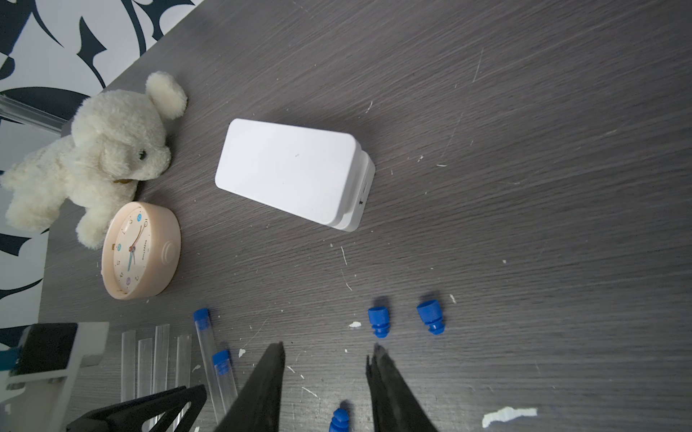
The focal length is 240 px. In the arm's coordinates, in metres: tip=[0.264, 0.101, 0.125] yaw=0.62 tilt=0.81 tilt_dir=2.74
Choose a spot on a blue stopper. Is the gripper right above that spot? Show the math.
Blue stopper: pixel (429, 309)
Spot straight below the gripper: (406, 312)
Error right in the image ≈ 0.020 m
Error up in the image ≈ 0.005 m
Image right, in the arm's axes = (cos(yaw), sin(yaw)) = (cos(0.62), sin(0.62)) = (0.814, 0.581)
Image up, in the arm's axes = (-sin(yaw), cos(yaw)) = (-0.581, 0.814)
Move = error right × image right + error up × image up = 0.020 × (0.814, 0.581) + 0.005 × (-0.581, 0.814) = (0.013, 0.016) m
New position = tip + move = (0.264, 0.101) + (0.013, 0.016) = (0.277, 0.117) m
Distance to move = √(0.013² + 0.016²) = 0.021 m
Lined up (within 0.02 m)? 0.021 ≥ 0.02, so no
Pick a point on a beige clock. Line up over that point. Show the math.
Beige clock: pixel (140, 255)
Spot straight below the gripper: (406, 312)
Error right in the image ≈ -0.325 m
Error up in the image ≈ 0.047 m
Image right, in the arm's axes = (cos(yaw), sin(yaw)) = (cos(0.62), sin(0.62)) = (0.814, 0.581)
Image up, in the arm's axes = (-sin(yaw), cos(yaw)) = (-0.581, 0.814)
Move = error right × image right + error up × image up = -0.325 × (0.814, 0.581) + 0.047 × (-0.581, 0.814) = (-0.292, -0.151) m
New position = tip + move = (0.264, 0.101) + (-0.292, -0.151) = (-0.028, -0.050) m
Distance to move = √((-0.292)² + (-0.151)²) = 0.329 m
Lined up already (within 0.02 m)? 0.329 ≥ 0.02, so no
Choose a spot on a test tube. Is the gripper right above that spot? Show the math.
Test tube: pixel (222, 359)
Spot straight below the gripper: (406, 312)
Error right in the image ≈ -0.198 m
Error up in the image ≈ -0.059 m
Image right, in the arm's axes = (cos(yaw), sin(yaw)) = (cos(0.62), sin(0.62)) = (0.814, 0.581)
Image up, in the arm's axes = (-sin(yaw), cos(yaw)) = (-0.581, 0.814)
Move = error right × image right + error up × image up = -0.198 × (0.814, 0.581) + (-0.059) × (-0.581, 0.814) = (-0.127, -0.163) m
New position = tip + move = (0.264, 0.101) + (-0.127, -0.163) = (0.137, -0.062) m
Distance to move = √((-0.127)² + (-0.163)²) = 0.207 m
Lined up (within 0.02 m)? 0.207 ≥ 0.02, so no
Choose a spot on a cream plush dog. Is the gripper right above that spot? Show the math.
Cream plush dog: pixel (90, 168)
Spot straight below the gripper: (406, 312)
Error right in the image ≈ -0.338 m
Error up in the image ≈ 0.139 m
Image right, in the arm's axes = (cos(yaw), sin(yaw)) = (cos(0.62), sin(0.62)) = (0.814, 0.581)
Image up, in the arm's axes = (-sin(yaw), cos(yaw)) = (-0.581, 0.814)
Move = error right × image right + error up × image up = -0.338 × (0.814, 0.581) + 0.139 × (-0.581, 0.814) = (-0.356, -0.083) m
New position = tip + move = (0.264, 0.101) + (-0.356, -0.083) = (-0.092, 0.018) m
Distance to move = √((-0.356)² + (-0.083)²) = 0.366 m
Lined up (within 0.02 m)? 0.366 ≥ 0.02, so no
